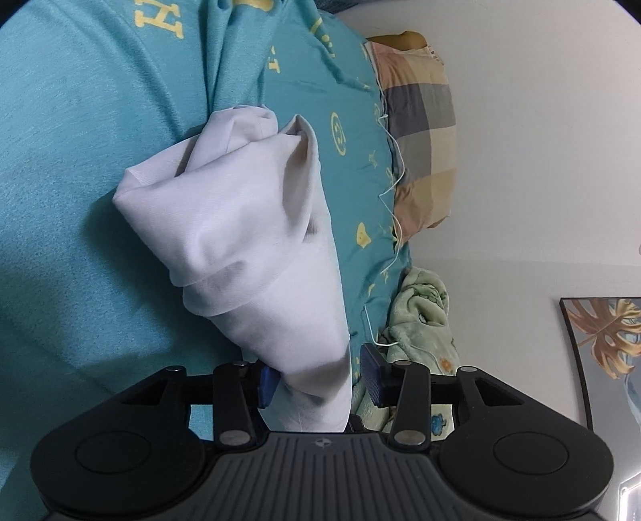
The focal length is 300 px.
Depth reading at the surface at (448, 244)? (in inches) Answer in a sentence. I'd estimate 55.4 inches.
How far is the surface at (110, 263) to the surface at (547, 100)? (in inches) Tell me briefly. Roughly 57.2 inches in a straight line.
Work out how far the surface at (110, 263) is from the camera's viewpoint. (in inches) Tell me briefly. Estimated at 4.7 inches.
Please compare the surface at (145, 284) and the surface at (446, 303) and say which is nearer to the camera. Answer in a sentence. The surface at (145, 284) is nearer the lens.
